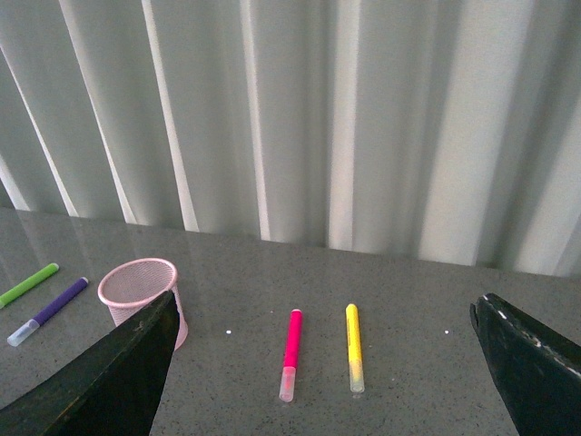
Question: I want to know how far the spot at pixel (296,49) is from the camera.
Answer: Approx. 53.5cm.

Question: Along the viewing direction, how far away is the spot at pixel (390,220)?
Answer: Approx. 63.7cm.

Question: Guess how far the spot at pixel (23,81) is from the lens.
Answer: Approx. 65.6cm.

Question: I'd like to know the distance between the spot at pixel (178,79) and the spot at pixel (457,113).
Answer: Approx. 43.1cm.

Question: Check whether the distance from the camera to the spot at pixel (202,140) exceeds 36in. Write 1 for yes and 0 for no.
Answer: 0

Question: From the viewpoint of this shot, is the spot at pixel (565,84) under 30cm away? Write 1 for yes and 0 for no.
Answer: 0

